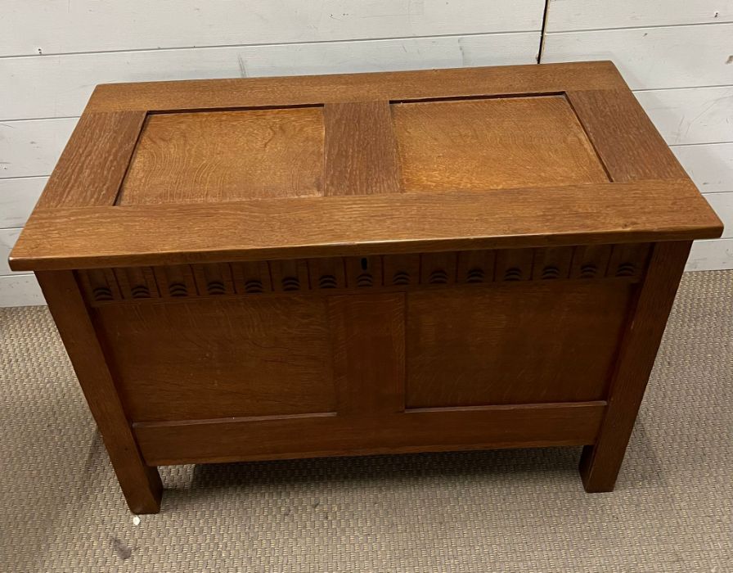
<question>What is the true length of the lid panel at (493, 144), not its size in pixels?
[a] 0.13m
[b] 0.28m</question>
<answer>b</answer>
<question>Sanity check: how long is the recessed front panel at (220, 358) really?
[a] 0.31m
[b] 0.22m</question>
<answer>a</answer>
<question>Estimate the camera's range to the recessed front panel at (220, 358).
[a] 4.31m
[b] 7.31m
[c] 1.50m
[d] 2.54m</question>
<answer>c</answer>
